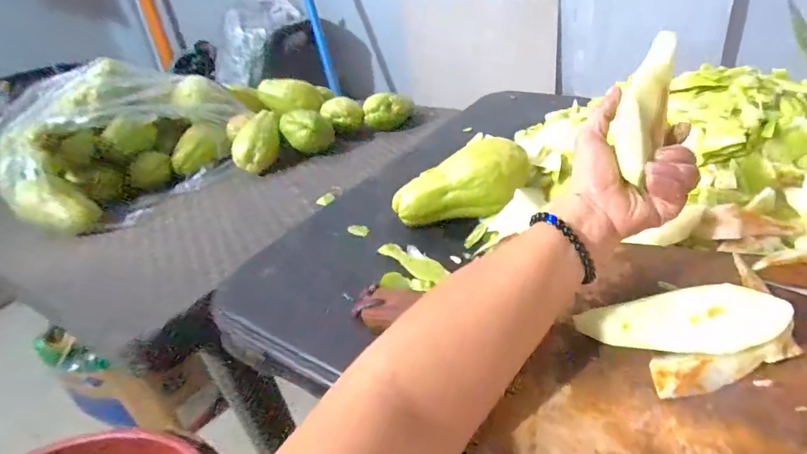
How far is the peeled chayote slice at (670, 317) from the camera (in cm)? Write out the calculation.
Edges: (572, 317), (793, 317)
Real size ≈ 16.7 cm
Size in pixels = 793 − 572 = 221 px
Focal length ≈ 430 px
Depth = focal length × real size ÷ size in pixels = 430 × 16.7 ÷ 221 = 32.5 cm
